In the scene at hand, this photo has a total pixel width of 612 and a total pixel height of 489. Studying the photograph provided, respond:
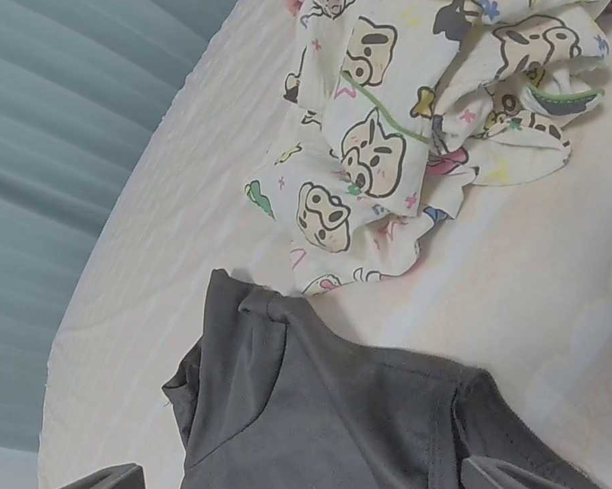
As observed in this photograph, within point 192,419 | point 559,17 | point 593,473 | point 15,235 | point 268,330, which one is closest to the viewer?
point 593,473

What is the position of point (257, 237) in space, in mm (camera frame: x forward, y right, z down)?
(316, -44, -6)

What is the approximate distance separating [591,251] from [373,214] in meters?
0.10

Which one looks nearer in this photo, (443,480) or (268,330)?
(443,480)

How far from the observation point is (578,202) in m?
0.14

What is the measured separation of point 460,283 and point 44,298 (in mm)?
1781

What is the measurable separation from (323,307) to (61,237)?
1.50 meters

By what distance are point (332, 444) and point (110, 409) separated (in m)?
0.43

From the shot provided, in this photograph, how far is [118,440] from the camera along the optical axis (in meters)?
0.38

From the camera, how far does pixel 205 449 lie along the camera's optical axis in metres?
0.23

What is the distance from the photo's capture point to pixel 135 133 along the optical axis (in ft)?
4.17

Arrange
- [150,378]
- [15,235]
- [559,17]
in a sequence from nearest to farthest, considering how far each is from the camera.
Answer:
[559,17] < [150,378] < [15,235]

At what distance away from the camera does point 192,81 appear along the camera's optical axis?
2.954 ft

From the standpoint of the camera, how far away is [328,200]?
0.19 meters

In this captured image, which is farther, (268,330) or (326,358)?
(268,330)

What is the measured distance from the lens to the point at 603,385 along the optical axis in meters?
0.10

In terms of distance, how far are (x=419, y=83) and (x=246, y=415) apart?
0.735 feet

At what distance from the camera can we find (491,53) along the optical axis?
5.43 inches

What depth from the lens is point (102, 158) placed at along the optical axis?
1250mm

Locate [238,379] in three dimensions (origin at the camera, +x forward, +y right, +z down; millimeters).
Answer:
(237, -49, 97)

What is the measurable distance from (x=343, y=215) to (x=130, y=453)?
0.39m

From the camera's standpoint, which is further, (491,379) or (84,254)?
(84,254)

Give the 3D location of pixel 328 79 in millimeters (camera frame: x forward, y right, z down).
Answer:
(212, 15, -104)
